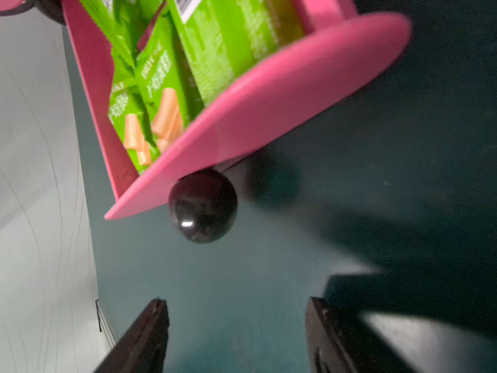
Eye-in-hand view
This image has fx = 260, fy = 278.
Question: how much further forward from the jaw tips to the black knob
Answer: Roughly 1.7cm

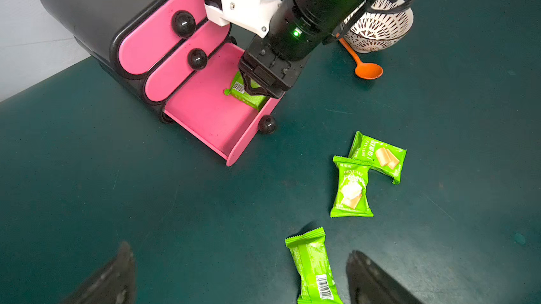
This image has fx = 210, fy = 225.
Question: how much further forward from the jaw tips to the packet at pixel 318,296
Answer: Roughly 8.6cm

